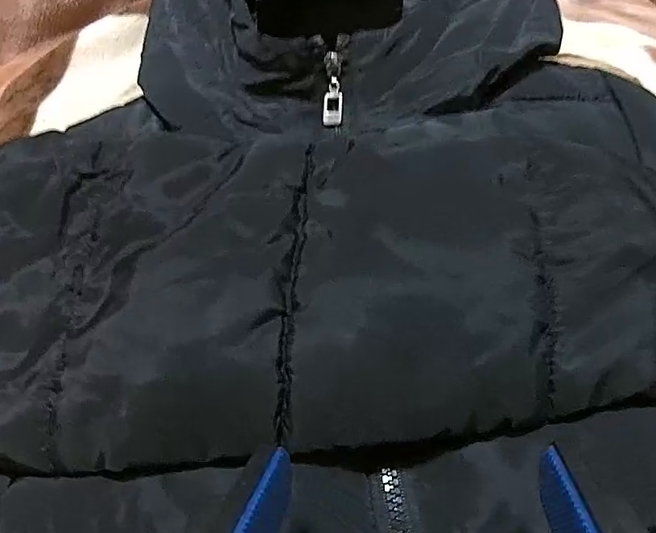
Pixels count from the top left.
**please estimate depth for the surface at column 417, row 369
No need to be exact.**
about 16 cm

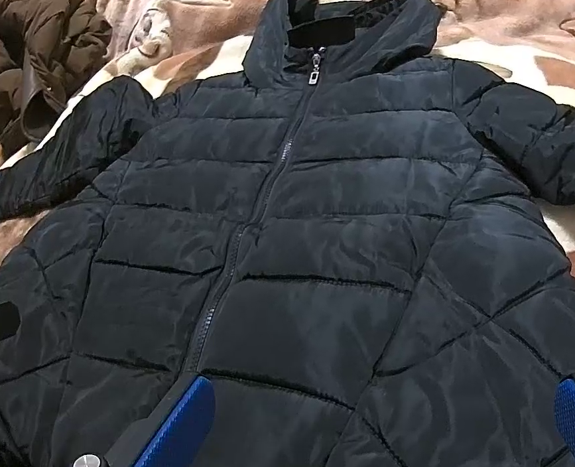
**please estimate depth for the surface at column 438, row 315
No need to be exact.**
about 23 cm

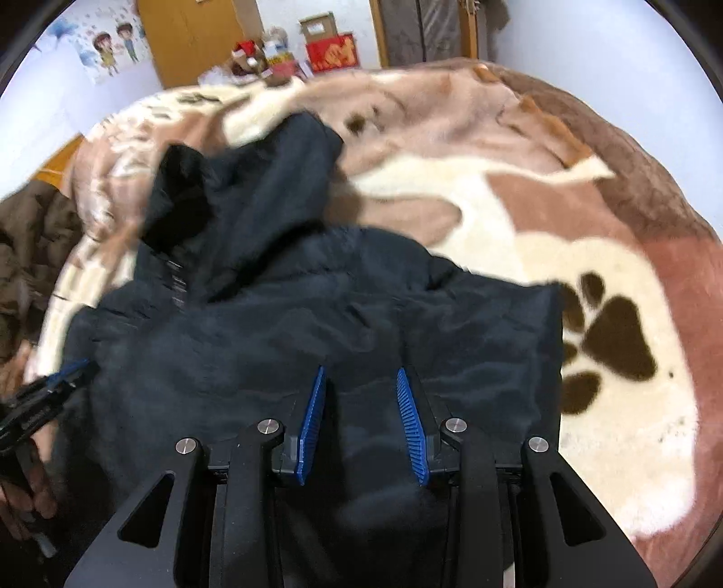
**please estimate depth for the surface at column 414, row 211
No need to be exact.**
about 26 cm

